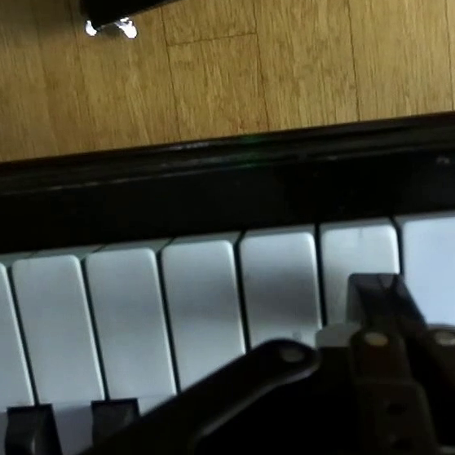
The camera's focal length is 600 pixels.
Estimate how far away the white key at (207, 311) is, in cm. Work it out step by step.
Real size ≈ 2.2 cm
Opposite edges: (168, 314), (240, 309)
Size in pixels = √((240 − 168)² + (314 − 309)²) = 72 px
Distance from the camera = focal length × real size ÷ size in pixels = 600 × 2.2 ÷ 72 = 18.3 cm
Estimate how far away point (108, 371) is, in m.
0.19
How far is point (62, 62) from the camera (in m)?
0.92
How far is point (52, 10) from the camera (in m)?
0.90
